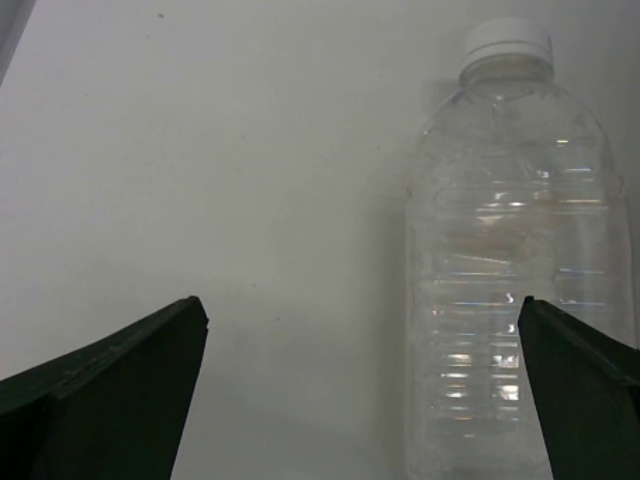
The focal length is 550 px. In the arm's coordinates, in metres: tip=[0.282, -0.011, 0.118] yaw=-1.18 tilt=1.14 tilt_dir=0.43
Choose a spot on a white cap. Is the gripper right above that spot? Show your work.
White cap: pixel (497, 37)
Going straight down, the gripper lands at: (392, 346)
Gap right in the picture: about 0.049 m
Gap up in the picture: about 0.117 m
Picture right, in the arm's axes = (cos(yaw), sin(yaw)) = (cos(-1.18), sin(-1.18)) = (0.381, -0.925)
Picture up, in the arm's axes = (-sin(yaw), cos(yaw)) = (0.925, 0.381)
Move = gap right * picture right + gap up * picture up = 0.049 * (0.381, -0.925) + 0.117 * (0.925, 0.381) = (0.127, -0.001) m
New position = tip + move = (0.282, -0.011) + (0.127, -0.001) = (0.409, -0.012) m
Distance to move = sqrt(0.127^2 + (-0.001)^2) = 0.127 m
Lined up (within 0.02 m)? 0.127 >= 0.02, so no
